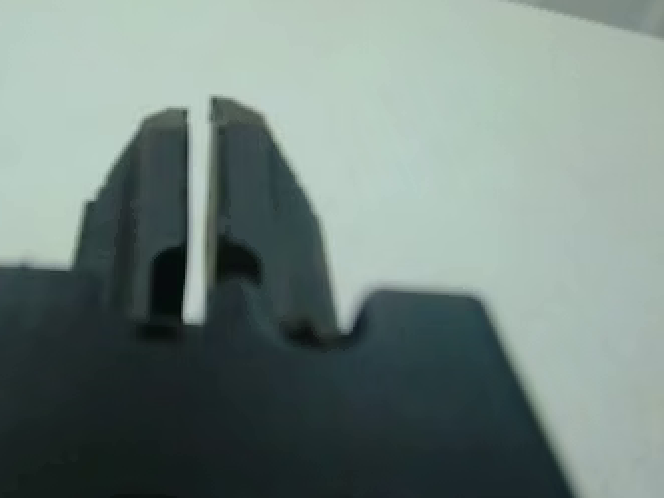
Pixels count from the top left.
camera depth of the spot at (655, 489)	17.0 centimetres
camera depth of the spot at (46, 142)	19.2 centimetres
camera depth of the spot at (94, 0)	31.4 centimetres
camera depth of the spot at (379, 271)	20.3 centimetres
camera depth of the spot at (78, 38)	26.8 centimetres
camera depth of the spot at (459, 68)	42.2 centimetres
